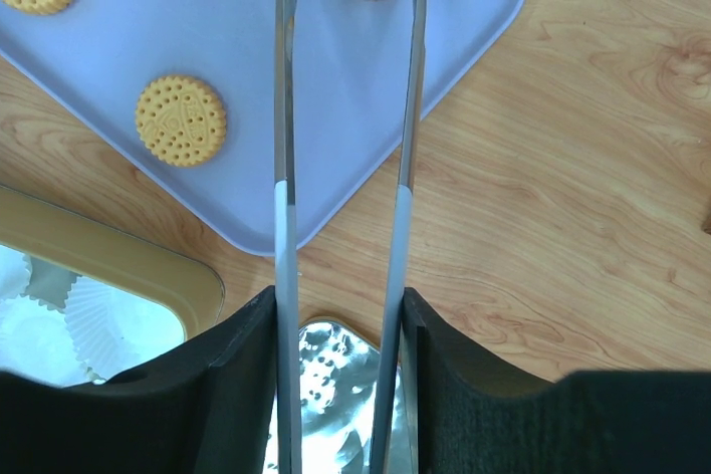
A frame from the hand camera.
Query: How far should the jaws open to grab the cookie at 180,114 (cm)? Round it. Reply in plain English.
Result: The width of the cookie at 180,114 is 5 centimetres.
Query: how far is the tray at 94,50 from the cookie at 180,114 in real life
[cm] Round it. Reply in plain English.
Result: The distance separating the cookie at 180,114 and the tray at 94,50 is roughly 6 centimetres.
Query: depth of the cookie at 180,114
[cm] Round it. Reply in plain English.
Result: The camera sees the cookie at 180,114 at a depth of 23 centimetres.
